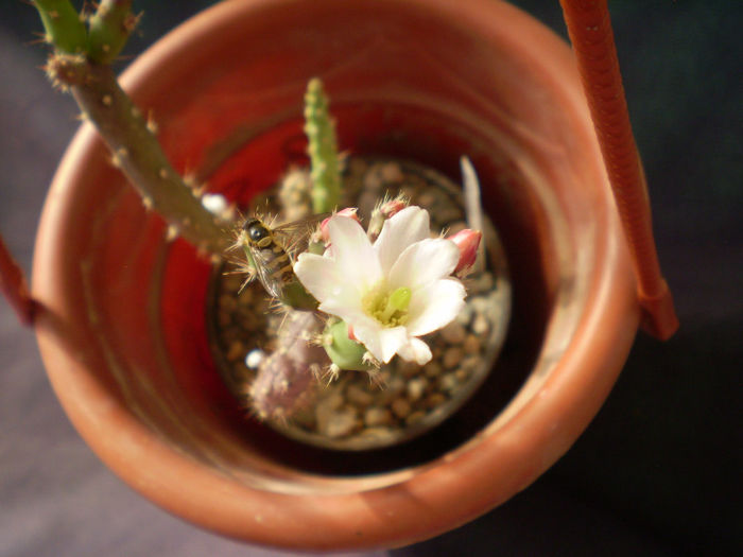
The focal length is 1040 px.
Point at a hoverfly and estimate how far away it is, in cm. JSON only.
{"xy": [274, 249], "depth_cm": 12.5}
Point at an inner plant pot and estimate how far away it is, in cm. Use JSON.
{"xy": [391, 382], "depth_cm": 19.2}
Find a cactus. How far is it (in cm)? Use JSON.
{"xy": [322, 150], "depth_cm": 17.9}
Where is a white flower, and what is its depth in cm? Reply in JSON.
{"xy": [387, 283], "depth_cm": 12.5}
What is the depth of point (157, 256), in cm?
19.2
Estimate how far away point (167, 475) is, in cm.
15.2
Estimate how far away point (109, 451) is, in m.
0.155
